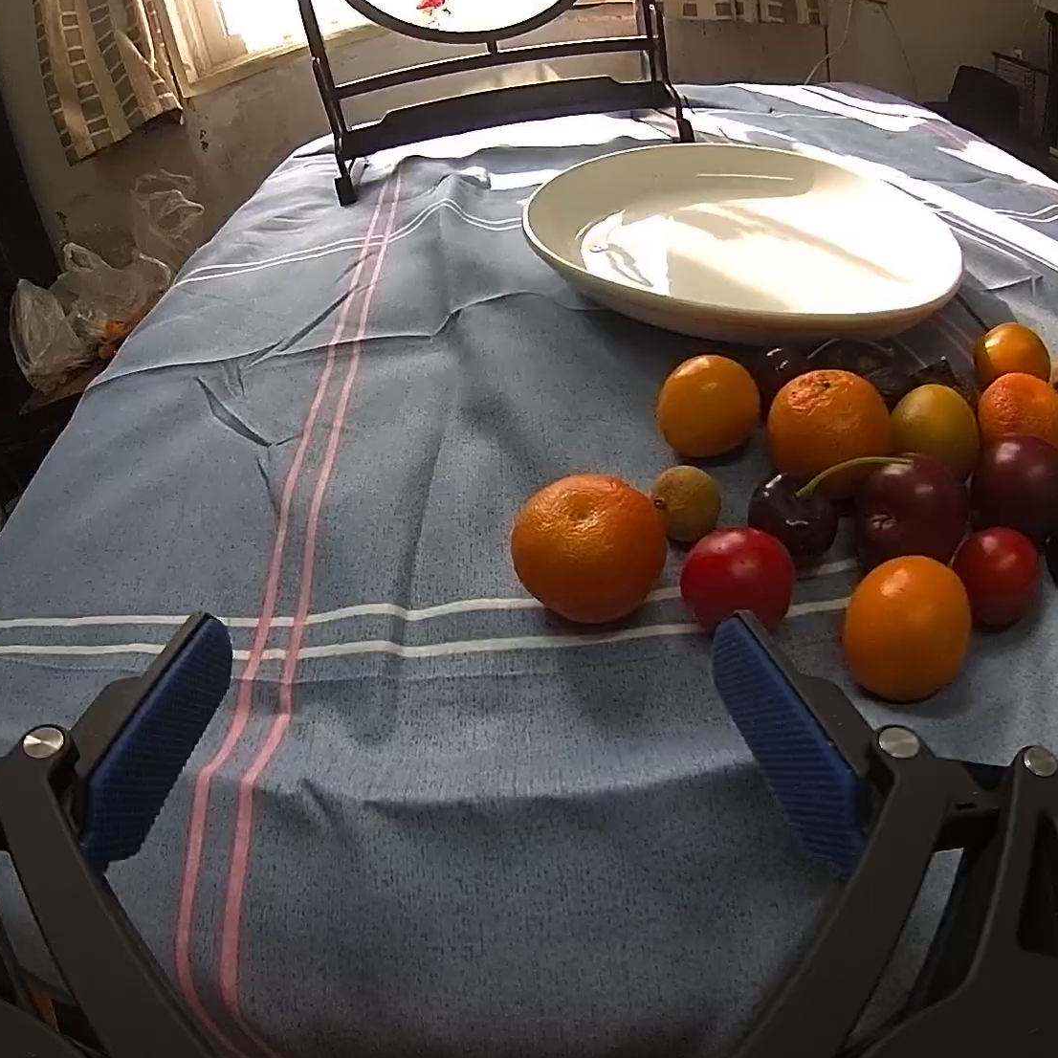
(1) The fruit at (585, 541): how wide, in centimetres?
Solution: 4.3 cm, roughly.
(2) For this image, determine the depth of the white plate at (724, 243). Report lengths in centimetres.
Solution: Maybe 31.2 cm.
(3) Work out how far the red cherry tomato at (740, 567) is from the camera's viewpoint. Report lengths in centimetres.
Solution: Looks like 14.2 cm.
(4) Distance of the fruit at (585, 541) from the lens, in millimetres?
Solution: Its depth is about 151 mm.
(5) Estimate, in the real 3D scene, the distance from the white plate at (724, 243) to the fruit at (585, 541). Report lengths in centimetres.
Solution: Roughly 25.0 cm.
